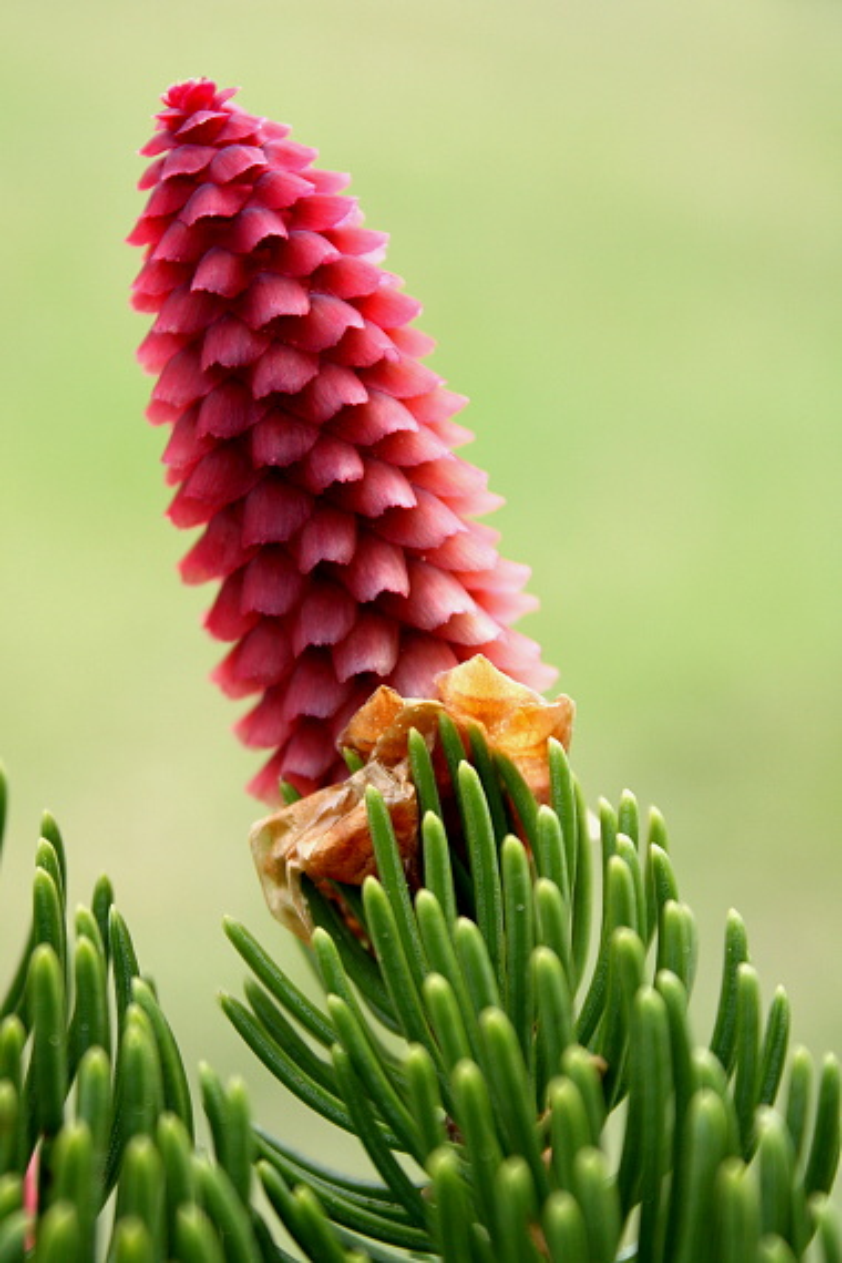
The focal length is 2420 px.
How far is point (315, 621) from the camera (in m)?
0.151
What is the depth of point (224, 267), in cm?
14.8
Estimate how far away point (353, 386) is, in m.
0.148
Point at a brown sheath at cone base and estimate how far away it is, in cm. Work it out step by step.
Pixel: (386, 769)
Opposite edges: (262, 880), (526, 688)
Apparent size = √((526 − 262)² + (880 − 688)²) = 326 px
Physical size ≈ 2.0 cm
Distance = focal length × physical size / apparent size = 2420 × 2.0 / 326 = 14.8 cm
